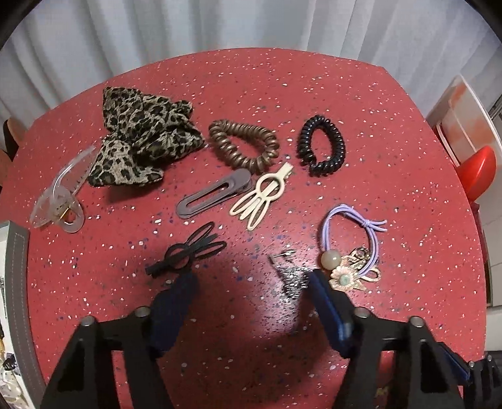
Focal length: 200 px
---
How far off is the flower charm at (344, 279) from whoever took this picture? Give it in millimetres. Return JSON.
{"value_mm": 108}
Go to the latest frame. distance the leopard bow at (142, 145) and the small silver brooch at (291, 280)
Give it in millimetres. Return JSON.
{"value_mm": 135}
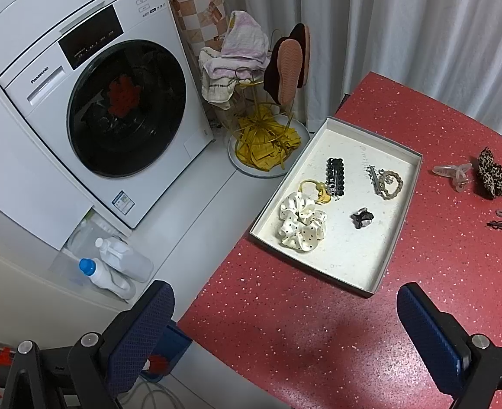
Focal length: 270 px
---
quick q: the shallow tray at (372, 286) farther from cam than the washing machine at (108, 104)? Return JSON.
{"value": false}
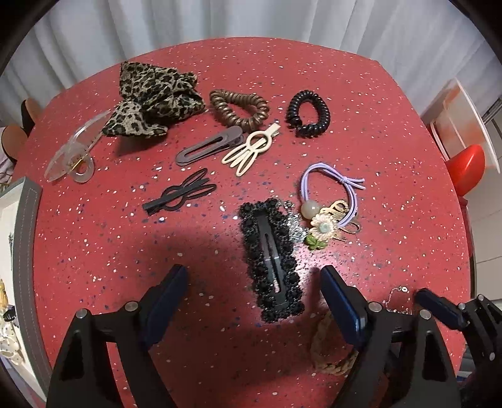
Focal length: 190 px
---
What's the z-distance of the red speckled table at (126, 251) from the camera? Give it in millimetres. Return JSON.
{"value_mm": 119}
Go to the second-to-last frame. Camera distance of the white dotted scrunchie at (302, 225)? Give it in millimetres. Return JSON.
{"value_mm": 401}
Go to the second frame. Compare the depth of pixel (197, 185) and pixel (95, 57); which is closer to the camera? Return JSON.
{"value": "pixel (95, 57)"}
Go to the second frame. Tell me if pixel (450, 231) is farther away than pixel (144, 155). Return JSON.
{"value": false}
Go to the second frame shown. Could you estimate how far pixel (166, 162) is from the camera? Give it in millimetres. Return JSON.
{"value_mm": 1108}
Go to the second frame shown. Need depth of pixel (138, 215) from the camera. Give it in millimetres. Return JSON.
{"value_mm": 1113}
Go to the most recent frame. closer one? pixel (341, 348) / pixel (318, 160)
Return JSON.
{"value": "pixel (341, 348)"}
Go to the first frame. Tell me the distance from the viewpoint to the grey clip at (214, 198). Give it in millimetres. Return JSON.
{"value_mm": 137}
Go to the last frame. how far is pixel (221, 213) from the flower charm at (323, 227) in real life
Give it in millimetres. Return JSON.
{"value_mm": 69}
